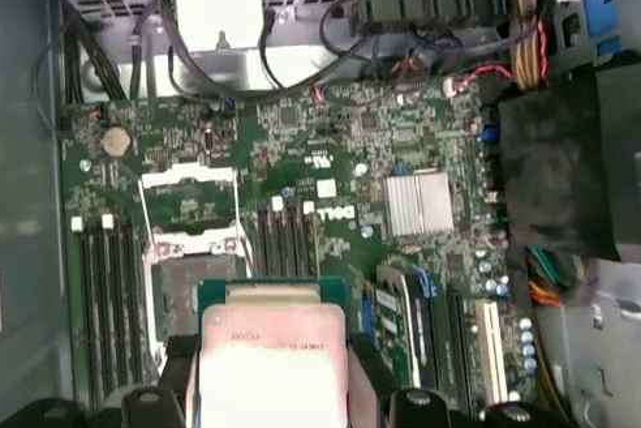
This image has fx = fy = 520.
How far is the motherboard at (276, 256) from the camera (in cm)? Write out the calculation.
True size ≈ 30.6 cm
Edges: (68, 269), (505, 243)
Size in pixels = √((505 − 68)² + (269 − 243)²) = 438 px
Depth = focal length × true size ÷ size in pixels = 520 × 30.6 ÷ 438 = 36.3 cm
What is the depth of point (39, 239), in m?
0.319
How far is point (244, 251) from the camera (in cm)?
35.5
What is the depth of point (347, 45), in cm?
39.3
